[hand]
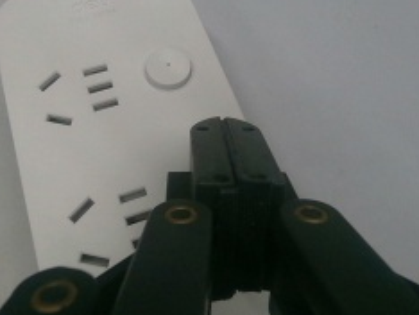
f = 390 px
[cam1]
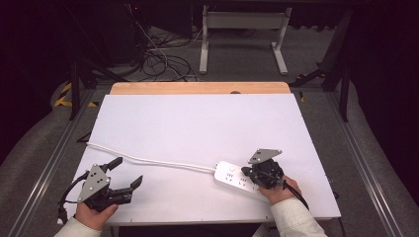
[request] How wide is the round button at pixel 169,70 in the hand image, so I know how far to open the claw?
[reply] Approximately 0.6 in
